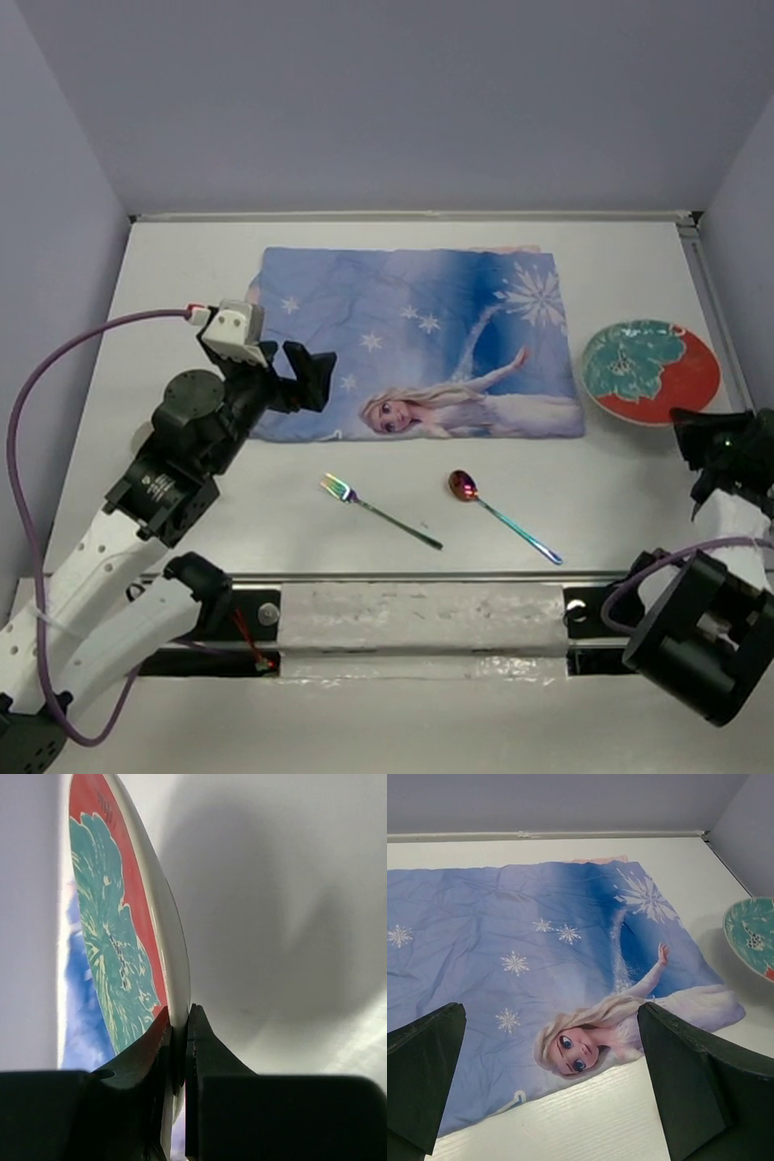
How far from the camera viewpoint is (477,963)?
17.39 inches

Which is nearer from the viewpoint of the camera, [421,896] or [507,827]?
[421,896]

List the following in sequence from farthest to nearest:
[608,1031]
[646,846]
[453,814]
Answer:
1. [646,846]
2. [453,814]
3. [608,1031]

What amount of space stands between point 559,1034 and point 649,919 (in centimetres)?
30.2

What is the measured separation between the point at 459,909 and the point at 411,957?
0.11 meters

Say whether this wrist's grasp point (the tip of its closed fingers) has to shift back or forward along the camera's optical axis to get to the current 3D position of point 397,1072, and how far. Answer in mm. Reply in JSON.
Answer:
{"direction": "back", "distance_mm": 61}

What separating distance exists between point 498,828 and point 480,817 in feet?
0.14

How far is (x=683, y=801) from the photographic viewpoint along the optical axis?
0.78 metres

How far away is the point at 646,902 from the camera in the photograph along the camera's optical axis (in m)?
0.63

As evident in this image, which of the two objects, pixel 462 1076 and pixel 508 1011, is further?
pixel 508 1011

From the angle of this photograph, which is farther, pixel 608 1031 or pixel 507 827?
pixel 507 827

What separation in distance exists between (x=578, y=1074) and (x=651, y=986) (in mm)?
197

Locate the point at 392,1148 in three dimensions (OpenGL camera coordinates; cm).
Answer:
(-5.3, -5.1, -8.4)

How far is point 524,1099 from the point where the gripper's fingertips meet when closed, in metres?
0.26

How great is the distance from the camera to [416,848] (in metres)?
0.54

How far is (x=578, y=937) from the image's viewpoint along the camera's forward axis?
0.53 m

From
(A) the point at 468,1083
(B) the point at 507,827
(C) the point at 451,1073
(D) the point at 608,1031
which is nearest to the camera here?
(C) the point at 451,1073

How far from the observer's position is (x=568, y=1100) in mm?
386

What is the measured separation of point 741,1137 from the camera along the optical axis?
0.229 feet

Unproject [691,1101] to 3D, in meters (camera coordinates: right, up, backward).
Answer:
(0.032, -0.039, -0.093)

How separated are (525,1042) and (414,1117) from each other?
309 mm

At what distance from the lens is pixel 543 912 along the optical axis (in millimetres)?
534

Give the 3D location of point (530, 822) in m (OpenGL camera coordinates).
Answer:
(-0.106, 0.305, -0.658)

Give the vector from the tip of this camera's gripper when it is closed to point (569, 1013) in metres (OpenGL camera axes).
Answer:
(-0.002, -0.047, -0.296)

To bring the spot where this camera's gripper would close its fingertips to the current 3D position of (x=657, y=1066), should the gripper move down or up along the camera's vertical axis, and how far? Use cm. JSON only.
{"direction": "down", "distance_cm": 2.1}

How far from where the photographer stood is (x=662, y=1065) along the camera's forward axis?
119mm

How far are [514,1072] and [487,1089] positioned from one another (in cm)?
3.6
